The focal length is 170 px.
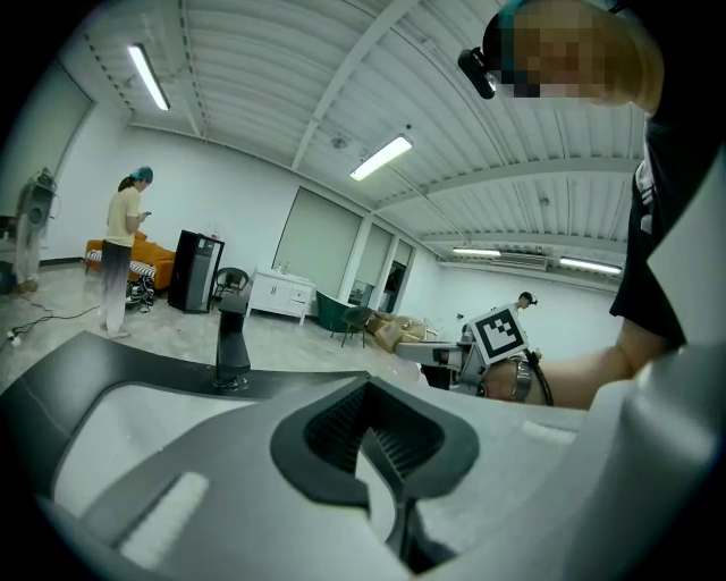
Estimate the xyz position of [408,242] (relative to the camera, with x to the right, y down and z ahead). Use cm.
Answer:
(116.6, -131.7, 434.0)

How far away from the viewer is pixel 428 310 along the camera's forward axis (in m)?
4.838

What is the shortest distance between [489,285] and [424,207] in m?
2.613

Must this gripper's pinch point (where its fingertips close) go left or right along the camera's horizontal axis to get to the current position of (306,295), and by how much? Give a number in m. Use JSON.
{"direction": "left", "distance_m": 1.008}

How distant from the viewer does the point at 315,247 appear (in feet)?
11.024

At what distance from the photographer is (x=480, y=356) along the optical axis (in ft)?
0.628

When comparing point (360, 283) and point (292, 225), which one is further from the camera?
point (360, 283)

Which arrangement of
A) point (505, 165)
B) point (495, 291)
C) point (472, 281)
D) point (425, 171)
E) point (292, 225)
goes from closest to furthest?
point (505, 165) < point (425, 171) < point (292, 225) < point (495, 291) < point (472, 281)

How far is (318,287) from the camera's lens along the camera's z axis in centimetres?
356.1

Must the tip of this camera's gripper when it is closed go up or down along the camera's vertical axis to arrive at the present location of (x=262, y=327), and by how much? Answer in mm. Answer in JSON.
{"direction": "down", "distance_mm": 452}

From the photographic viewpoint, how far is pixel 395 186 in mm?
2681

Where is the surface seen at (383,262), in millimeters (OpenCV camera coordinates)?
(488, -745, 4271)

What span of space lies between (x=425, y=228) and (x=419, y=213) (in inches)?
26.32

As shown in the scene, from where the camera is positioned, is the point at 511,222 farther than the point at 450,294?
No

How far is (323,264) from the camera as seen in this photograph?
11.570 ft

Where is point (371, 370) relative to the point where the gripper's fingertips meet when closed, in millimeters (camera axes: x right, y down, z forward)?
(80, 970, 2002)

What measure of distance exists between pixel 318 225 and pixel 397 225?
1819 mm

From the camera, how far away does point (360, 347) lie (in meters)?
2.800

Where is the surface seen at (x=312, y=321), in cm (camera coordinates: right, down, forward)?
(-104.0, 59.2, 330.4)

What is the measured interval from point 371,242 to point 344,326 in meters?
2.092

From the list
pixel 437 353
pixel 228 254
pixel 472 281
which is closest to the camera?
pixel 437 353

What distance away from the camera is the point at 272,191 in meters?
2.639

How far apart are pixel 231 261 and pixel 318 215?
6.083 ft

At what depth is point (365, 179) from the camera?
8.936 ft

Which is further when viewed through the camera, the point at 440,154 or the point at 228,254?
the point at 228,254

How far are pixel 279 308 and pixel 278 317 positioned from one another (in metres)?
0.328

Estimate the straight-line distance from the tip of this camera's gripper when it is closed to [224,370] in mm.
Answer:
212
